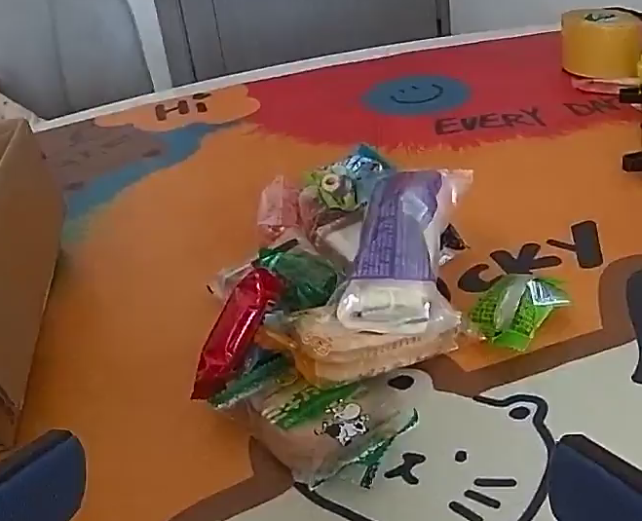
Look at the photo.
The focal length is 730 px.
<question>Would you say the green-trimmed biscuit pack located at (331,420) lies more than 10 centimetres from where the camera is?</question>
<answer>Yep</answer>
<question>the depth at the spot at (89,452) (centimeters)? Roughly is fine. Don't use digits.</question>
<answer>Thirty-three centimetres</answer>
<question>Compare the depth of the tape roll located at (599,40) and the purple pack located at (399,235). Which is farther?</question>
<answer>The tape roll</answer>
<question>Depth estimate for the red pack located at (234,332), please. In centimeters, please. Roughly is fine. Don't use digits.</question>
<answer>Thirty-three centimetres</answer>
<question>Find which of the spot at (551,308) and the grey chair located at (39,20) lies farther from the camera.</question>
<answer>The grey chair located at (39,20)</answer>
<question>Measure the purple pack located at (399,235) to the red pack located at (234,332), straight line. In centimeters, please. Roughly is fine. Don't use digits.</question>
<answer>Nine centimetres</answer>
